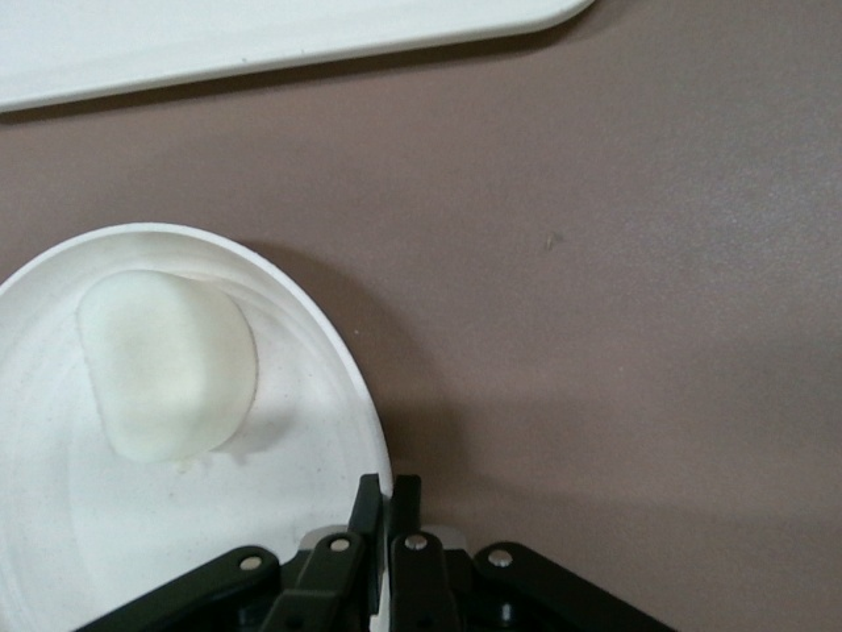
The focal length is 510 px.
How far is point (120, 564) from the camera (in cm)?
19.4
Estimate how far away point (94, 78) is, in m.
0.204
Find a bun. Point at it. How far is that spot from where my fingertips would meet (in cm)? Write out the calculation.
Where the fingertips would meet: at (390, 503), depth ≈ 16.4 cm
Bun: at (166, 362), depth ≈ 15.7 cm
Ahead = object depth - fingertip depth = 15.7 - 16.4 = -0.7 cm
Right of the fingertips ≈ -6.9 cm
Down from the fingertips ≈ -4.6 cm
Total distance = sqrt(ahead^2 + right^2 + down^2) = sqrt((-0.7)^2 + (-6.9)^2 + (-4.6)^2) = 8.3 cm
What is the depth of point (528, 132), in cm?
16.9
